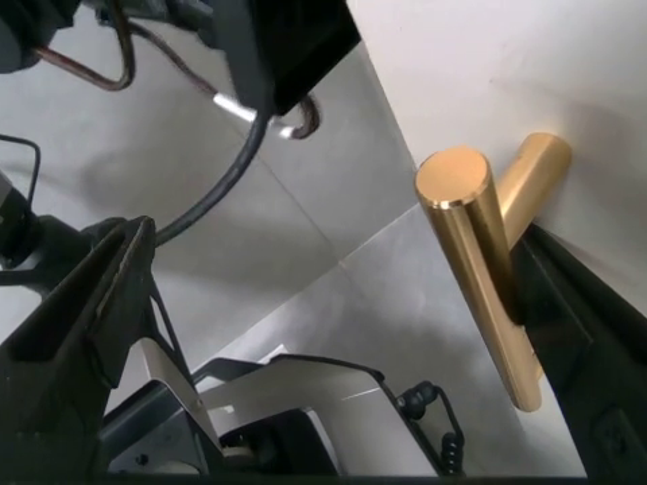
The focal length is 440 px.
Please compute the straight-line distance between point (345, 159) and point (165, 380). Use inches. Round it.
approximately 21 inches

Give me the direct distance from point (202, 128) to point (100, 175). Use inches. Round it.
approximately 7 inches

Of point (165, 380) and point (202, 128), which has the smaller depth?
point (165, 380)

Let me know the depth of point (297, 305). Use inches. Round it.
approximately 42 inches

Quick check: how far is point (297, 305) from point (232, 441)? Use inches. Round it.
approximately 18 inches

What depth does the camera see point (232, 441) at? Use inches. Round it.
approximately 24 inches

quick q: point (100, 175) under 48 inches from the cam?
yes

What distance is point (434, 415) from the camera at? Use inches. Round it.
approximately 25 inches

